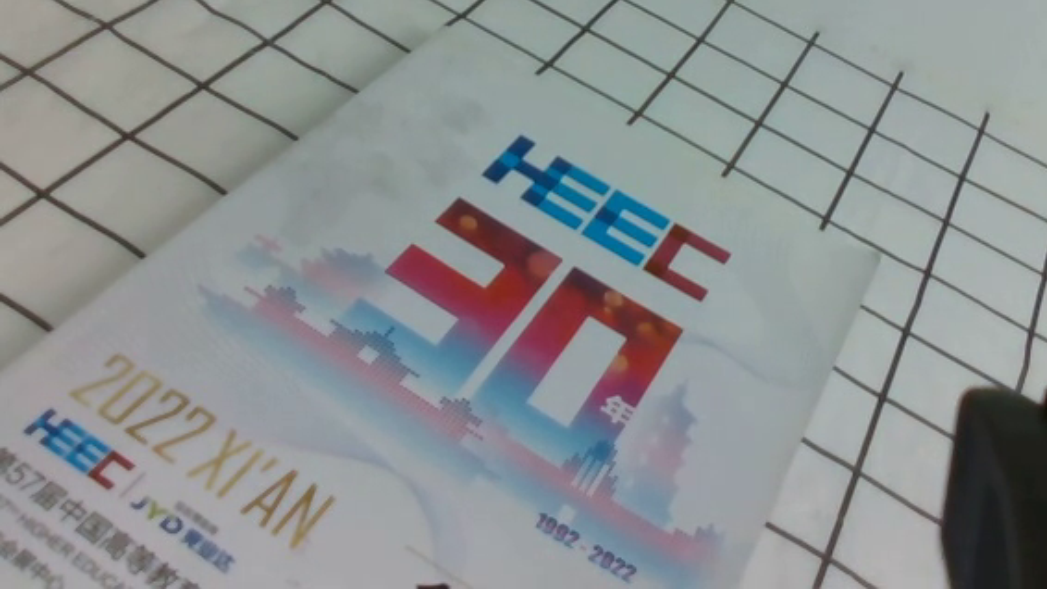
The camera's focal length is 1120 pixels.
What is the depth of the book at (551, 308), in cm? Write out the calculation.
Physical span ≈ 28.1 cm
Edge pixels: (86, 308), (855, 308)
Apparent span = 855 - 86 = 769 px
Distance from the camera = focal length · physical span / apparent span = 1120 · 28.1 / 769 = 40.9 cm
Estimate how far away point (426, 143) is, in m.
0.45
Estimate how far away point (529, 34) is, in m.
0.54
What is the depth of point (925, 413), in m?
0.43
